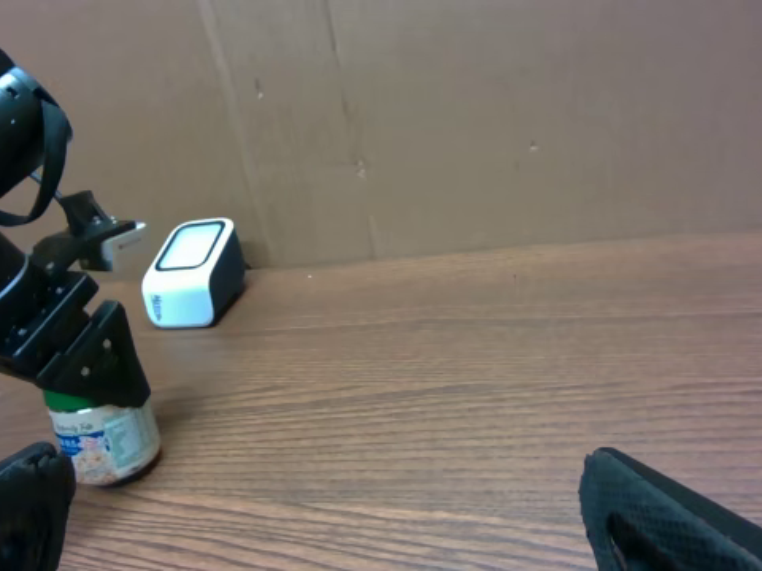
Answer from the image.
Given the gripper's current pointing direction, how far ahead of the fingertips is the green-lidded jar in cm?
20.4
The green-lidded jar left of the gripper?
Yes
